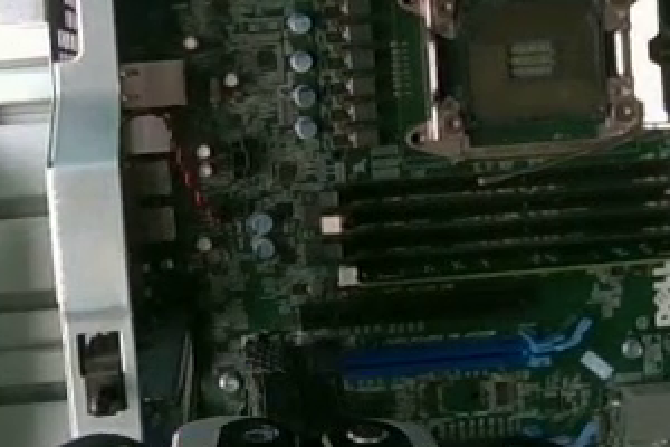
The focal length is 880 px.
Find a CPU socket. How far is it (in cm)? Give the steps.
Position in the image: (525, 41)
Endpoints: (424, 67), (629, 53)
Size in pixels = sqrt((629 - 424)**2 + (67 - 53)**2) = 205 px
Actual size ~ 8.2 cm
Distance = focal length * actual size / size in pixels = 880 * 8.2 / 205 = 35.2 cm
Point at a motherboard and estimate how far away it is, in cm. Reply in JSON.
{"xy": [501, 137], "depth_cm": 35.2}
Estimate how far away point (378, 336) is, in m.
0.35
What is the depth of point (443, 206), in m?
0.35
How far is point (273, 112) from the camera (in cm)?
35.2
